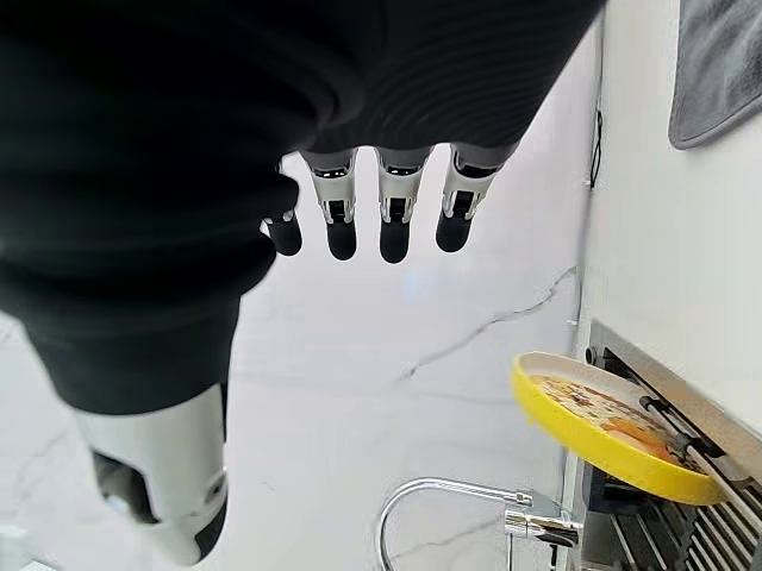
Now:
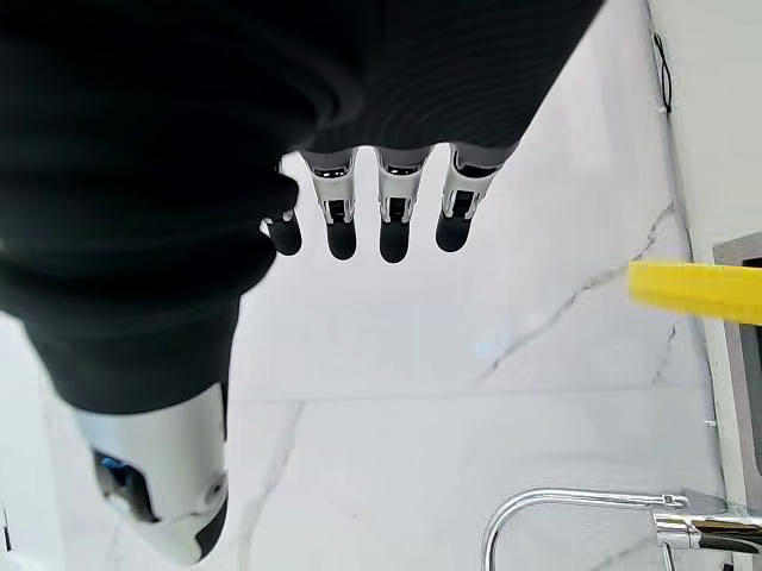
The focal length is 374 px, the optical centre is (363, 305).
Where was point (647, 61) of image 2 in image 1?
[583, 137]
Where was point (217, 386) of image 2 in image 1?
on the gripper
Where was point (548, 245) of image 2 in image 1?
[473, 279]
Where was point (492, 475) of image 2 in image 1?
[394, 458]
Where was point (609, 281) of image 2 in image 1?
[513, 319]
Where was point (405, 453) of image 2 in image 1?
[323, 434]
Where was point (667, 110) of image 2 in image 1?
[591, 184]
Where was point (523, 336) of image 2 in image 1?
[438, 351]
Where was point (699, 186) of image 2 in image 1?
[596, 265]
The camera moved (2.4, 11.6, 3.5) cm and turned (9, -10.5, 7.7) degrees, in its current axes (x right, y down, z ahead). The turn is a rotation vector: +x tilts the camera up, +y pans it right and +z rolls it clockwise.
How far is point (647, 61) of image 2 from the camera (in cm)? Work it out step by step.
Same point in image 1: (583, 137)
Lens distortion: small
Corrected for the turn = (583, 137) rotated by (-9, 10.5, -7.7) degrees = (644, 153)
Parallax in y = 153 − 61 = 92 px
Pixels from centre = 153 − 305 = -152 px
Depth = (focal length × move down − pixels from centre × move ahead) / parallax = (374 × 11.6 − (-152) × 3.5) / 92 = (4338.4 − (-532)) / 92 = 4870.4 / 92 = 52.9 cm
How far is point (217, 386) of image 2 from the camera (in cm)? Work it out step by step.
Same point in image 1: it moves with the camera, so can't triangulate
Depth by eye ≈ 7.5 cm
